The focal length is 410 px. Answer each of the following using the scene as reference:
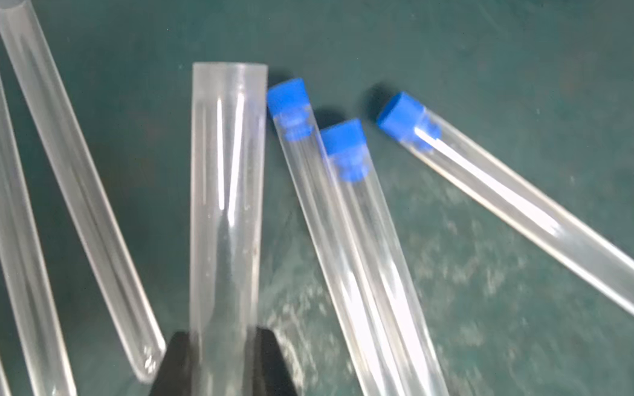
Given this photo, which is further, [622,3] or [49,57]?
[622,3]

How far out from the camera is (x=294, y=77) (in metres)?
0.16

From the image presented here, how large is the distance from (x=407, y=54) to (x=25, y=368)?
0.19 meters

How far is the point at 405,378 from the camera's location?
17.5 centimetres

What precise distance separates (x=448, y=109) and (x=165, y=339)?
0.451 feet

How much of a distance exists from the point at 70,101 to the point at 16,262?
0.06 m

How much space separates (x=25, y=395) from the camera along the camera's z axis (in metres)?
0.15

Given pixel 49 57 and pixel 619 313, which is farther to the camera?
pixel 619 313

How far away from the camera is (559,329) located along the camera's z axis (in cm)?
18.7

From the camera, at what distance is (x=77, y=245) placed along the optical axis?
0.476 ft

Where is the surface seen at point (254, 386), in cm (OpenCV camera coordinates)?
(-1.2, 3.1, 7.6)

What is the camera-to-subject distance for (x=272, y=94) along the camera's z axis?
153mm

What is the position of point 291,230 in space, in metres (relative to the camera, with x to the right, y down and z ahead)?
(-0.011, 0.011, 0.163)

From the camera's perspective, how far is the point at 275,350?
0.273 ft

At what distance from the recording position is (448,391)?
0.591ft

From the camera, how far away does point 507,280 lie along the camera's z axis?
0.18 meters

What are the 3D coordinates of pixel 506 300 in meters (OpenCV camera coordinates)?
(0.068, 0.034, 0.182)

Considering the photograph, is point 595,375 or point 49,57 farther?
point 595,375

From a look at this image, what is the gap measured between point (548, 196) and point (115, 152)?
0.17m

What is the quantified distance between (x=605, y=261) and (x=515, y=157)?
4.9 cm
